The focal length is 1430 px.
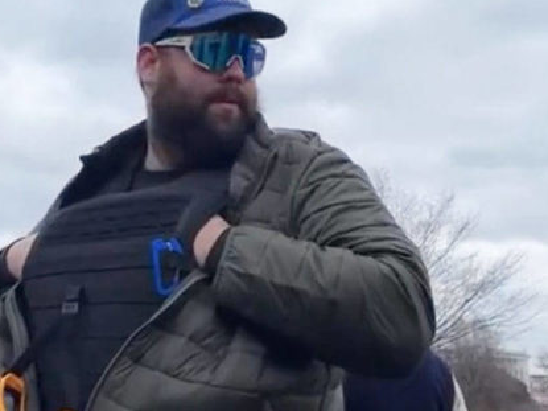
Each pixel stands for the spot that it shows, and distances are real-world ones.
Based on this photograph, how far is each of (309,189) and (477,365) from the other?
197ft

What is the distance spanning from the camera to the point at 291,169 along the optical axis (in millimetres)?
3316

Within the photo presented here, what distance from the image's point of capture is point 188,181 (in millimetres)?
3437

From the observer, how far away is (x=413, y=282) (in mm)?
3105

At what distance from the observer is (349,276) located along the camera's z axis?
3.00 meters

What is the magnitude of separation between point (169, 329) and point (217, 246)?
21cm

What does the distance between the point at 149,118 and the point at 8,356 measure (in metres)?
0.68

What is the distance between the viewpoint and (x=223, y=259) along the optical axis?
3.01 meters

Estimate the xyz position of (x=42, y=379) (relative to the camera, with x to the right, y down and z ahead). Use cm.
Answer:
(-54, 40, 330)

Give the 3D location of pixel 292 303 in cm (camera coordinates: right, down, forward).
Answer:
(4, 20, 295)

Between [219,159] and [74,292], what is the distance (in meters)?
0.48

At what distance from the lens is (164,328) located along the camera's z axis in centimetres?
308

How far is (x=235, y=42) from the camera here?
3.44 meters

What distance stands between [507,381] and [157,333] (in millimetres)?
69381

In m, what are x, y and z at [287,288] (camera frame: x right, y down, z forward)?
(0.03, 0.17, 2.95)

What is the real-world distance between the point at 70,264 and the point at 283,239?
576 mm

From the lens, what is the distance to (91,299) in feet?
10.7

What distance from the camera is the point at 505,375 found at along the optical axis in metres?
70.5
